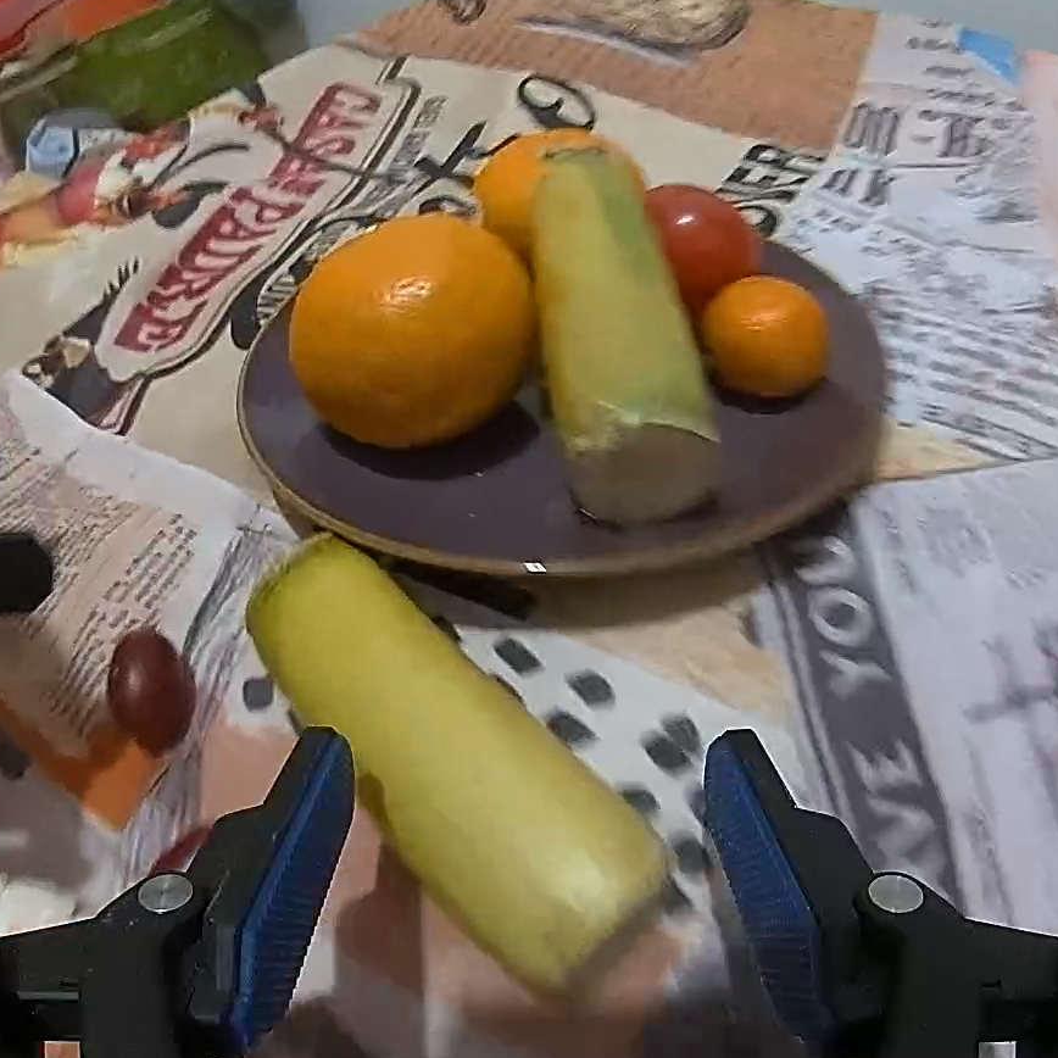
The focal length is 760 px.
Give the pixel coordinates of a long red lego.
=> Not in the image
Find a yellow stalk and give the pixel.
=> (456, 775)
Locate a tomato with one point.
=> (706, 239)
